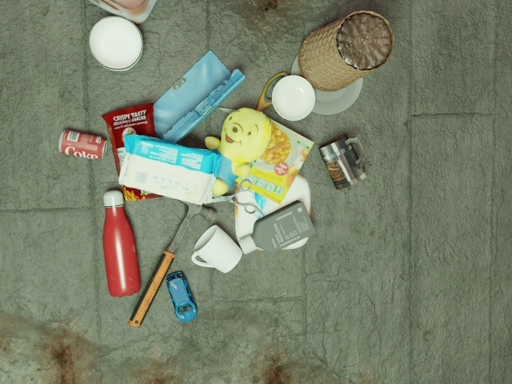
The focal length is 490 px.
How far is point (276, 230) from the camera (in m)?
1.127
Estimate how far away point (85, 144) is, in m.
1.069
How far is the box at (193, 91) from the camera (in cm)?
110.1
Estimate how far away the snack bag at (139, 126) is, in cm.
109.2
